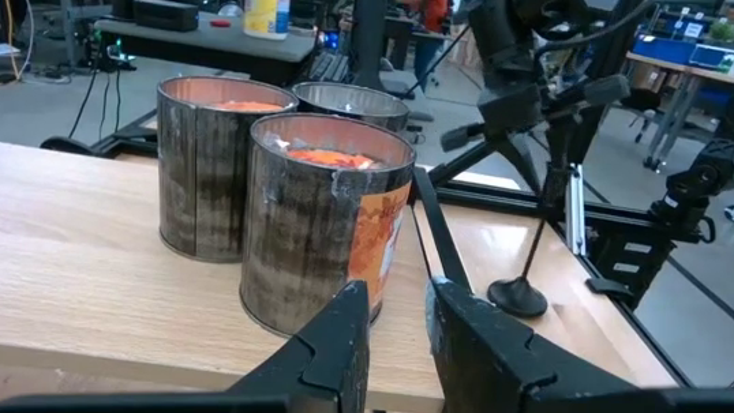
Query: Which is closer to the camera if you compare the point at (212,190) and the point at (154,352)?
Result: The point at (154,352)
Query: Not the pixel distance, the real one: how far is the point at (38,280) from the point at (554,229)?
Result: 714 mm
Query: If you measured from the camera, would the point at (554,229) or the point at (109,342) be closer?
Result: The point at (109,342)
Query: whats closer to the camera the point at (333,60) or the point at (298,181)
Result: The point at (298,181)
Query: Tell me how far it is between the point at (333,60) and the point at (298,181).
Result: 1104 mm
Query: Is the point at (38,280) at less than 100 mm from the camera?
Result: No
